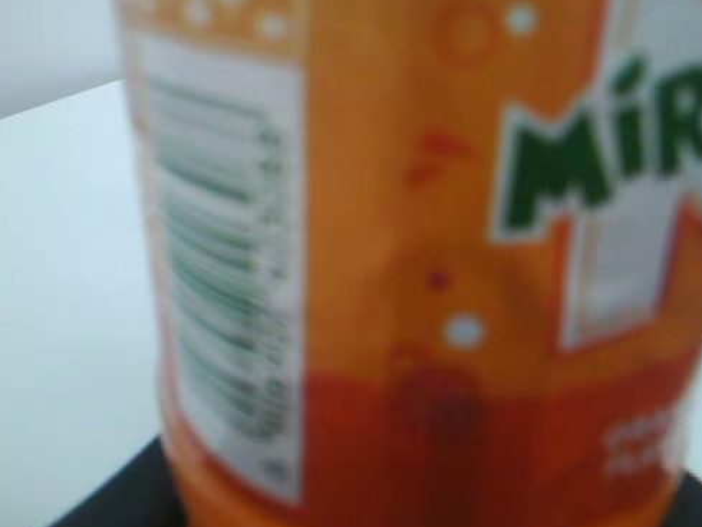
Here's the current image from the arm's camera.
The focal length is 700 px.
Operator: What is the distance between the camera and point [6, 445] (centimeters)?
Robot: 22.3 centimeters
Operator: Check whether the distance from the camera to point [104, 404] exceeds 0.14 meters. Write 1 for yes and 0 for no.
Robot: 1
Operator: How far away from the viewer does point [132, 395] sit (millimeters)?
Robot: 248 millimeters
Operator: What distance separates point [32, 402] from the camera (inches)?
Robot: 9.4 inches
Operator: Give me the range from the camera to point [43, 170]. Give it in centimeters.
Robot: 37.0 centimeters
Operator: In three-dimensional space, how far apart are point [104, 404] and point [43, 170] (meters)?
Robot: 0.176 meters
